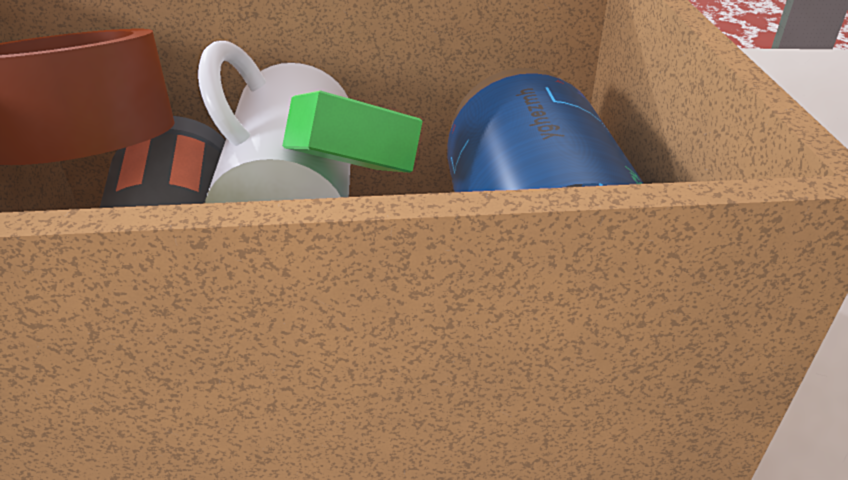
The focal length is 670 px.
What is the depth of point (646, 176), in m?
0.35
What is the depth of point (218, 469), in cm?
25.6
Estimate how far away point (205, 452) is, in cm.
24.9
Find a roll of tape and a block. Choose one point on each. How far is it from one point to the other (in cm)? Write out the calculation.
Roll of tape: at (80, 95), depth: about 30.5 cm
Block: at (351, 132), depth: about 29.1 cm
Gap across the image: about 12.6 cm
Depth gap = 30.5 - 29.1 = 1.4 cm
Total distance = sqrt(gap across the image^2 + depth gap^2) = sqrt(12.6^2 + 1.4^2) = 12.7 cm
